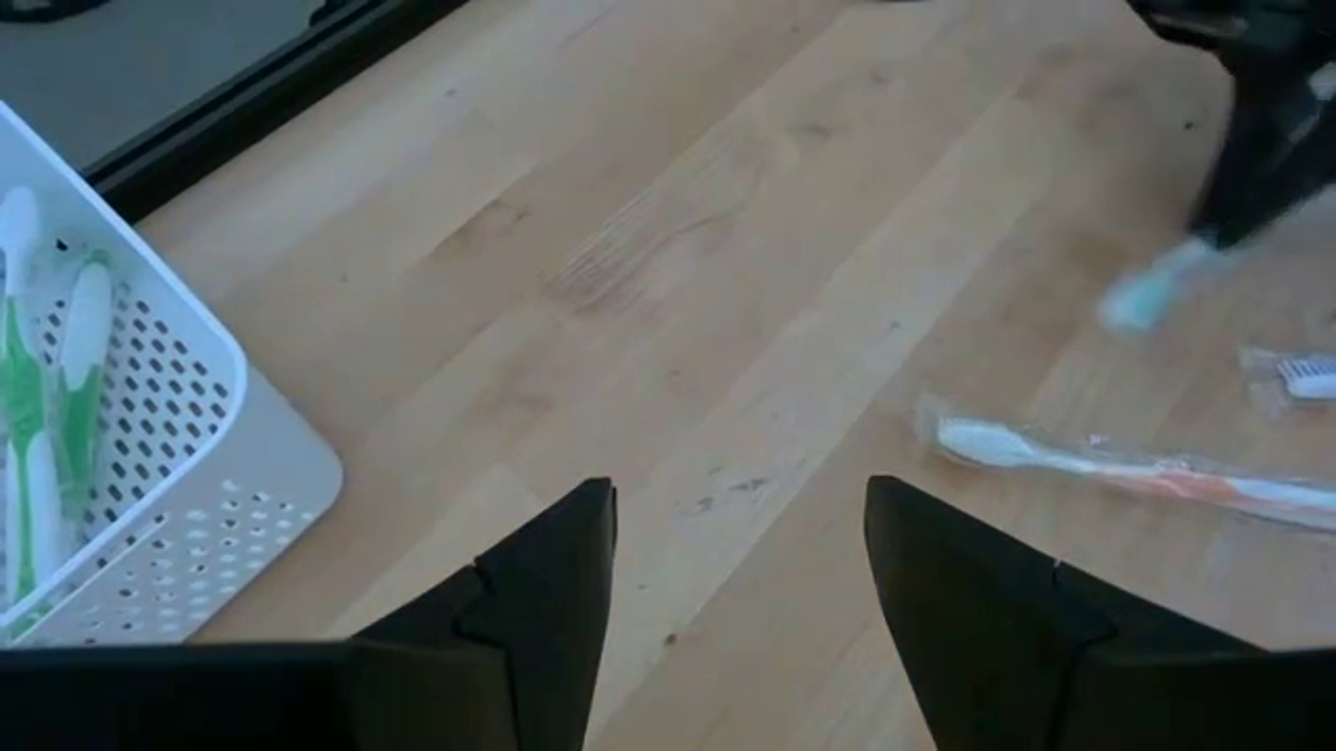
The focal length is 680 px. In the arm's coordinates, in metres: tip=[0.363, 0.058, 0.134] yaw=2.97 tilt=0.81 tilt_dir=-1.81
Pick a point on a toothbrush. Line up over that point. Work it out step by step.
Toothbrush: at (982, 441)
Going straight down, the gripper lands at: (680, 614)
Gap right in the picture ≈ 0.112 m
Gap up in the picture ≈ 0.060 m
Picture right, in the arm's axes = (cos(yaw), sin(yaw)) = (cos(2.97), sin(2.97)) = (-0.985, 0.171)
Picture up, in the arm's axes = (-sin(yaw), cos(yaw)) = (-0.171, -0.985)
Move = gap right × picture right + gap up × picture up = 0.112 × (-0.985, 0.171) + 0.060 × (-0.171, -0.985) = (-0.121, -0.040) m
New position = tip + move = (0.363, 0.058) + (-0.121, -0.040) = (0.242, 0.018) m
Distance to move = √((-0.121)² + (-0.040)²) = 0.127 m
Lined up before the move (within 0.02 m)? 0.127 ≥ 0.02, so no
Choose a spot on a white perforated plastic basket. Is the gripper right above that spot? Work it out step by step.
White perforated plastic basket: at (220, 472)
Going straight down, the gripper lands at: (680, 614)
Gap right in the picture ≈ -0.127 m
Gap up in the picture ≈ 0.027 m
Picture right, in the arm's axes = (cos(yaw), sin(yaw)) = (cos(2.97), sin(2.97)) = (-0.985, 0.171)
Picture up, in the arm's axes = (-sin(yaw), cos(yaw)) = (-0.171, -0.985)
Move = gap right × picture right + gap up × picture up = -0.127 × (-0.985, 0.171) + 0.027 × (-0.171, -0.985) = (0.120, -0.048) m
New position = tip + move = (0.363, 0.058) + (0.120, -0.048) = (0.483, 0.010) m
Distance to move = √(0.120² + (-0.048)²) = 0.129 m
Lined up (within 0.02 m)? 0.129 ≥ 0.02, so no
